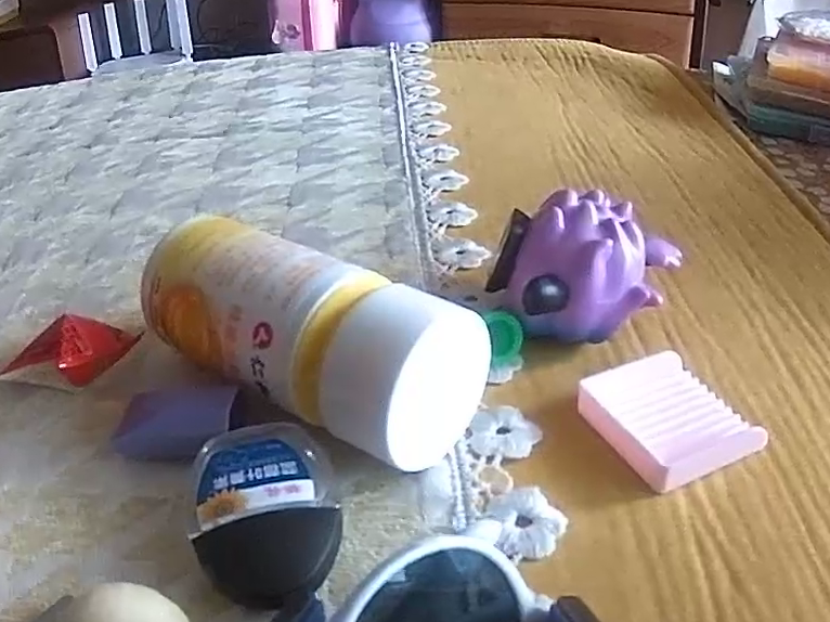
Turning the picture a quarter turn counterclockwise, is the bottle at (381, 363) then below or above the purple toy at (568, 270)?
Answer: below
Tapping the purple toy on its right edge sends it which way, toward the centre or away from the centre of the image?
Answer: toward the centre
Starting at the middle of the photo, does the path to the red wrapper head away from or towards the right border?
Answer: away from
